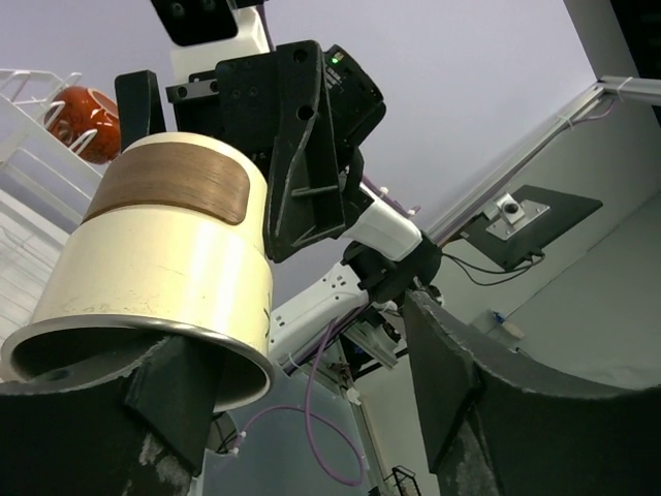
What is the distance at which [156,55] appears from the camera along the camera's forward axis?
2.167 feet

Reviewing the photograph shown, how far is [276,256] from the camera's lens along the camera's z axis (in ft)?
0.52

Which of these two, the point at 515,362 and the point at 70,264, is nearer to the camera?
the point at 515,362

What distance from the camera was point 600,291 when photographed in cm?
302.4

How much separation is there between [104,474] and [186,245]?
6.2 cm

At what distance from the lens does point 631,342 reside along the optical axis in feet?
8.69

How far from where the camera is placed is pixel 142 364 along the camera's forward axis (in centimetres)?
8.4

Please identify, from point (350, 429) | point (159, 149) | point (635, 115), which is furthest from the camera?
point (635, 115)

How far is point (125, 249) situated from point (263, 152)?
4.97 inches

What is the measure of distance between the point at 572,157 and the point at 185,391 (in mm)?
3266

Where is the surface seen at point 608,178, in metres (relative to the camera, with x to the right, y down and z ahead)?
(2.027, -0.544, 2.970)

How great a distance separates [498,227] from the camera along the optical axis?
931mm

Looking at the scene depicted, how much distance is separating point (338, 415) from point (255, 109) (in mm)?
939

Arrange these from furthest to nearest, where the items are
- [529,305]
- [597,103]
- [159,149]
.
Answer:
[529,305], [597,103], [159,149]

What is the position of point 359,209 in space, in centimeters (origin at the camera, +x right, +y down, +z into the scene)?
(2.1, -3.9, 37.9)

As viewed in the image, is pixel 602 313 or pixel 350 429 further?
pixel 602 313

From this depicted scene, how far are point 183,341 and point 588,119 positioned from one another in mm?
979

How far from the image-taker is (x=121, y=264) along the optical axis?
0.11 metres

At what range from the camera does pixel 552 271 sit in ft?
10.83

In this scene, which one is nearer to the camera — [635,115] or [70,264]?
[70,264]

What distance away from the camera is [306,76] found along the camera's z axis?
20.3 centimetres

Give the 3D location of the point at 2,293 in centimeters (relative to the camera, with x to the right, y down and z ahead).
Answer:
(-43.6, 5.6, 51.8)

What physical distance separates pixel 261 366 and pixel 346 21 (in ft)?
2.29
